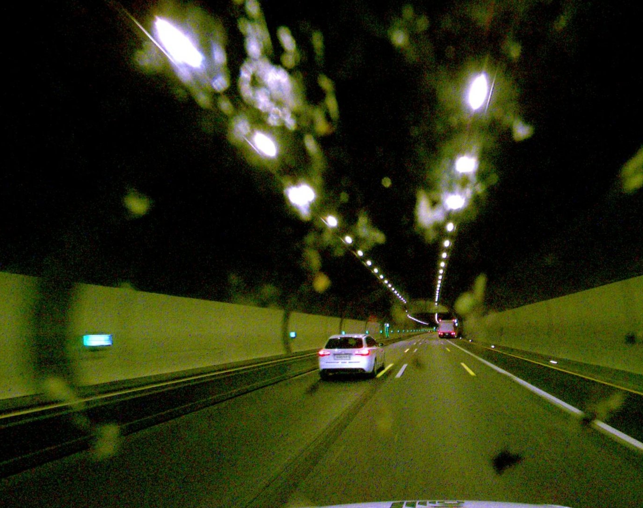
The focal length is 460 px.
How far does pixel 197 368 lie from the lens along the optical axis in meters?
20.3

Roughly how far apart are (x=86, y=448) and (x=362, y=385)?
7.41m

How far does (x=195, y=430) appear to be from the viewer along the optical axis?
24.6 ft

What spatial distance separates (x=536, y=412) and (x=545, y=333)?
18482 mm

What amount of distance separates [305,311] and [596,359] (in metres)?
25.0

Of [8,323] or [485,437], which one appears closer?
[485,437]

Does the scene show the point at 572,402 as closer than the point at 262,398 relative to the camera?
Yes

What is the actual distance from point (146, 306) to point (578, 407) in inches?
592

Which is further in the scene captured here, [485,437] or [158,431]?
[158,431]

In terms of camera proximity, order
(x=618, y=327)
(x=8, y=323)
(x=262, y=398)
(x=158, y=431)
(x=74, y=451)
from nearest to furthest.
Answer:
(x=74, y=451) → (x=158, y=431) → (x=262, y=398) → (x=8, y=323) → (x=618, y=327)

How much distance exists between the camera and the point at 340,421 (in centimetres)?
742

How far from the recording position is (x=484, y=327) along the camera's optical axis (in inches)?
2041

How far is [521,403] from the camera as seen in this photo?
831 centimetres

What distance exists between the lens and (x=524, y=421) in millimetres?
6626

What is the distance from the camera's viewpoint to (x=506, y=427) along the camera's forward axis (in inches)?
247

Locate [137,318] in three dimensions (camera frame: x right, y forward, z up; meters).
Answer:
(-6.17, 17.50, -2.32)

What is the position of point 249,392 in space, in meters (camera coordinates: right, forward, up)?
(-1.77, 12.02, -3.52)

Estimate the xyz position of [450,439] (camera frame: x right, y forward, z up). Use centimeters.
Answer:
(175, 577, -249)

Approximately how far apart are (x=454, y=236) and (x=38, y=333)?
70.6ft

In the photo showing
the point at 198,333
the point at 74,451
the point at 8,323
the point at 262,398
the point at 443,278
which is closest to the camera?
the point at 74,451

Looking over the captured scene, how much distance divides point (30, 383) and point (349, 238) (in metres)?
19.7

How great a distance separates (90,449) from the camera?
21.4 ft

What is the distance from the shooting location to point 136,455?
6.10 metres
